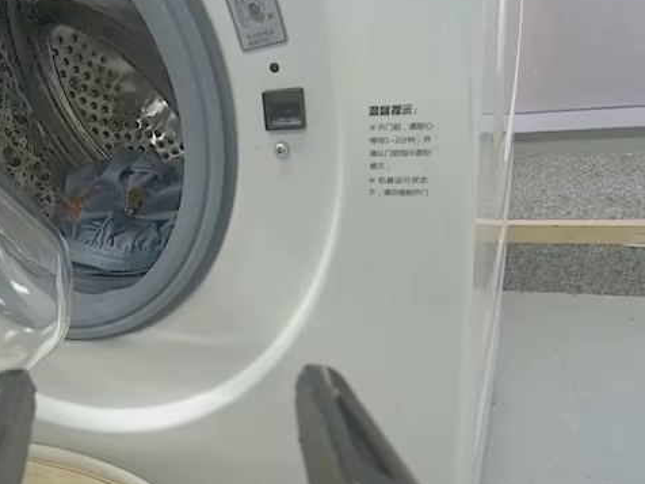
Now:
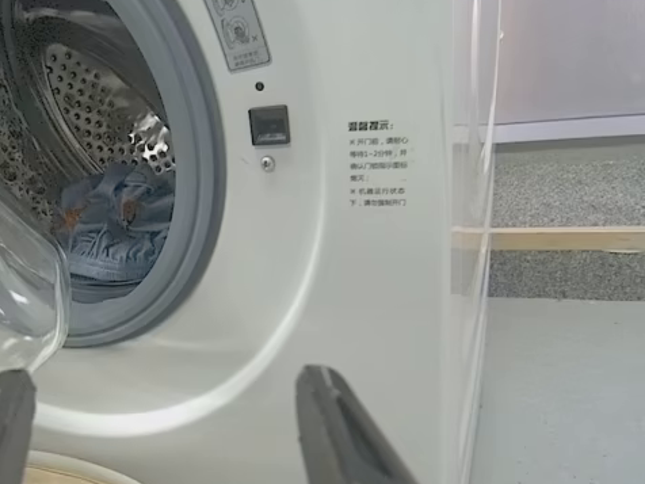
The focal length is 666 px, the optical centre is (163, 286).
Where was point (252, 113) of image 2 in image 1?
[266, 96]
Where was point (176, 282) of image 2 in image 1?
[184, 273]
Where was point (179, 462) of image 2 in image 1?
[184, 460]
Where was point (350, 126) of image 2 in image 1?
[370, 111]
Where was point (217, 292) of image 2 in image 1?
[226, 284]
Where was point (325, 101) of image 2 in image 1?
[344, 83]
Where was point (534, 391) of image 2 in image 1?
[548, 388]
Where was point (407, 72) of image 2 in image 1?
[433, 53]
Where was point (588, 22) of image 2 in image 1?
[609, 9]
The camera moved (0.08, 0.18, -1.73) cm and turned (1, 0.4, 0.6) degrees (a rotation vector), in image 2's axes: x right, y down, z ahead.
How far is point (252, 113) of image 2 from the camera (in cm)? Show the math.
Same point in image 1: (266, 96)
Lens distortion: small
With the camera's turn undone = (266, 96) rotated by (-1, -0.4, -0.6) degrees = (259, 108)
Disparity in x = 259 − 252 = 7 px, too small to triangulate
Depth ≈ 34.9 cm
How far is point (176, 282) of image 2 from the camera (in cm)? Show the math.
Same point in image 1: (184, 273)
Lens distortion: small
With the camera's turn undone = (184, 273) rotated by (-1, -0.4, -0.6) degrees = (179, 284)
Disparity in x = 179 − 176 = 3 px, too small to triangulate
Depth ≈ 42.8 cm
